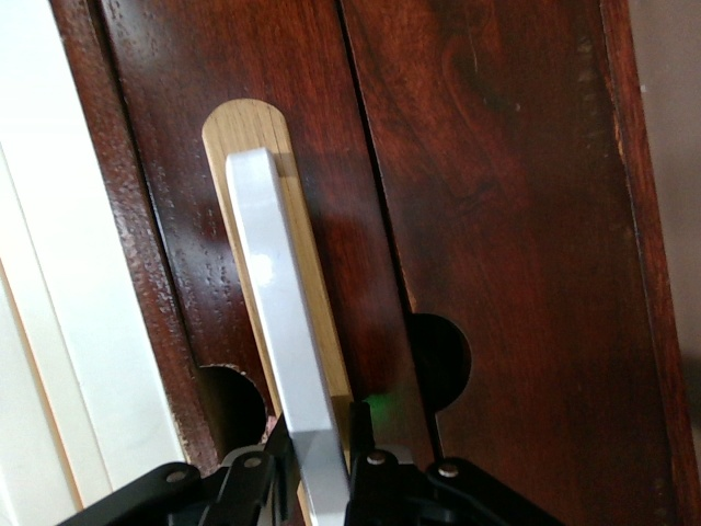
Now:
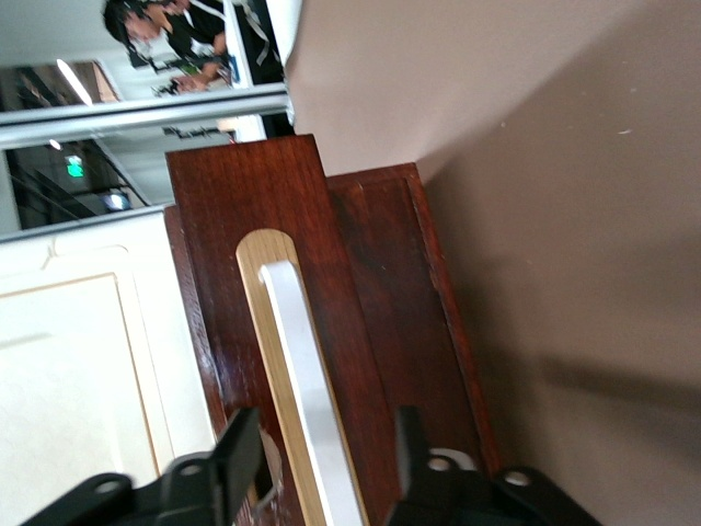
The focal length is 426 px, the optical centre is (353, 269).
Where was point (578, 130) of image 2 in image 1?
out of view
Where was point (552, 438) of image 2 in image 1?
out of view
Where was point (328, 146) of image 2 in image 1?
out of view
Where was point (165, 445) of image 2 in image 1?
[90, 433]
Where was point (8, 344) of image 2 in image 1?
out of view
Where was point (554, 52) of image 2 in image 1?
out of view
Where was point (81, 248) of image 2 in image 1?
out of view
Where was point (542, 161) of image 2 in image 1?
out of view
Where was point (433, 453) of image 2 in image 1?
on the gripper
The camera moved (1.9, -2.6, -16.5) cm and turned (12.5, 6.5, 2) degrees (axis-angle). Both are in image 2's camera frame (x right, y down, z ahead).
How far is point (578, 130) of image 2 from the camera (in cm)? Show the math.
Match in image 1: out of view, so can't triangulate
Estimated depth ≈ 19.6 cm
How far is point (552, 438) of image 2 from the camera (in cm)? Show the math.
Match in image 1: out of view, so can't triangulate
Estimated depth ≈ 27.1 cm
